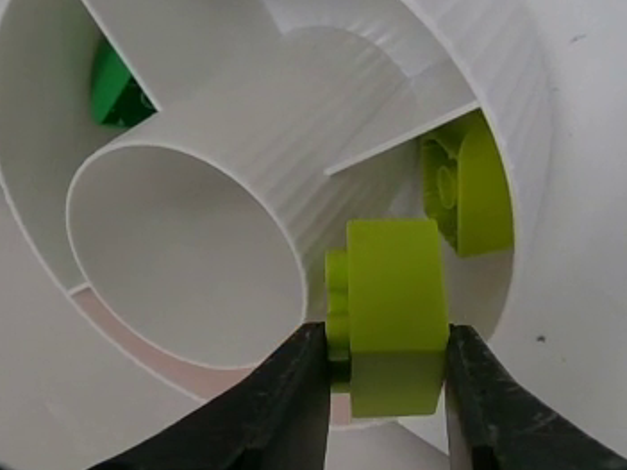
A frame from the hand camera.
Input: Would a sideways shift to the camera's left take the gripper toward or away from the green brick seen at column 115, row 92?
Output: toward
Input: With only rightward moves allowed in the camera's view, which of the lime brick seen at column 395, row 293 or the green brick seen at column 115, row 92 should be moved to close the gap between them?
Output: the green brick
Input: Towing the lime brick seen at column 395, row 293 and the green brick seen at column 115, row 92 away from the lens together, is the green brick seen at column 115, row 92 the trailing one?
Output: no
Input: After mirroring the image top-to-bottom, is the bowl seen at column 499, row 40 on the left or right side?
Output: right
